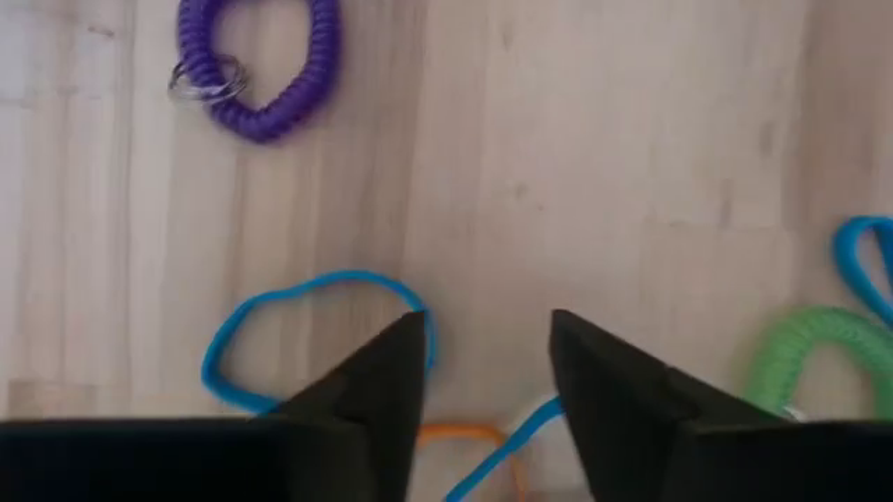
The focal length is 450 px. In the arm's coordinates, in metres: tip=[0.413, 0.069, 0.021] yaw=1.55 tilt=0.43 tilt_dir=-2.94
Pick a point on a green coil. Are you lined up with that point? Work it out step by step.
Green coil: at (816, 325)
Spot straight below the gripper: (493, 326)
Offset right in the picture ~ 0.092 m
Offset up in the picture ~ -0.001 m
Picture right, in the arm's axes = (cos(yaw), sin(yaw)) = (cos(1.55), sin(1.55)) = (0.021, 1.000)
Picture up, in the arm's axes = (-sin(yaw), cos(yaw)) = (-1.000, 0.021)
Move = offset right * picture right + offset up * picture up = 0.092 * (0.021, 1.000) + (-0.001) * (-1.000, 0.021) = (0.003, 0.092) m
Goal = tip + move = (0.413, 0.069) + (0.003, 0.092) = (0.416, 0.161) m
Length of the move = sqrt(0.003**2 + 0.092**2) = 0.092 m
Lined up (within 0.02 m)? 0.092 >= 0.02, so no
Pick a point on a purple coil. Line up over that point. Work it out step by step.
Purple coil: at (261, 124)
Spot straight below the gripper: (493, 326)
Offset right in the picture ~ -0.064 m
Offset up in the picture ~ 0.058 m
Picture right, in the arm's axes = (cos(yaw), sin(yaw)) = (cos(1.55), sin(1.55)) = (0.021, 1.000)
Picture up, in the arm's axes = (-sin(yaw), cos(yaw)) = (-1.000, 0.021)
Move = offset right * picture right + offset up * picture up = -0.064 * (0.021, 1.000) + 0.058 * (-1.000, 0.021) = (-0.059, -0.063) m
Goal = tip + move = (0.413, 0.069) + (-0.059, -0.063) = (0.354, 0.006) m
Length of the move = sqrt((-0.059)**2 + (-0.063)**2) = 0.086 m
Lined up already (within 0.02 m)? 0.086 >= 0.02, so no
